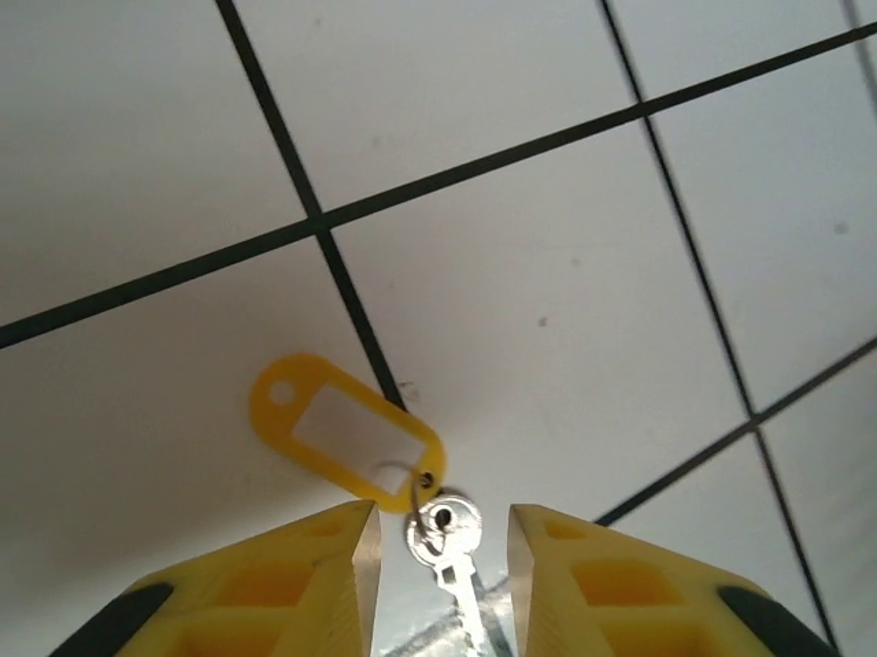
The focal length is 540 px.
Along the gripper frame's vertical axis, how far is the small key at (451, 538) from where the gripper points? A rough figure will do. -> Move the gripper 0.03 meters down.
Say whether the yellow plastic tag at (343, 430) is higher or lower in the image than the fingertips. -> The yellow plastic tag at (343, 430) is higher in the image.
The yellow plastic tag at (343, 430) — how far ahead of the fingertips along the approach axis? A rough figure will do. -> It's 0.03 meters.
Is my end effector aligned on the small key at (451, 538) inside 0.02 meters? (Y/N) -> N
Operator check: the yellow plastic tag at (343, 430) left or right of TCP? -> Easy: left.
